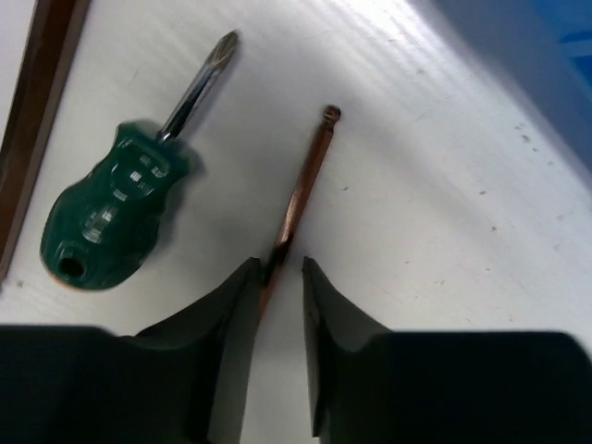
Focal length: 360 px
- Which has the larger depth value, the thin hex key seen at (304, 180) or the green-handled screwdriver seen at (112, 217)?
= thin hex key
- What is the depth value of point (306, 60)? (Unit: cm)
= 11.4
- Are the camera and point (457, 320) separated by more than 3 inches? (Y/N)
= Y.
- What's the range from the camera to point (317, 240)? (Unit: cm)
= 14.3
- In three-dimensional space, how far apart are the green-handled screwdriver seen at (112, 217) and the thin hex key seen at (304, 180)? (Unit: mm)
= 64
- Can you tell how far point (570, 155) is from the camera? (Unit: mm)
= 125
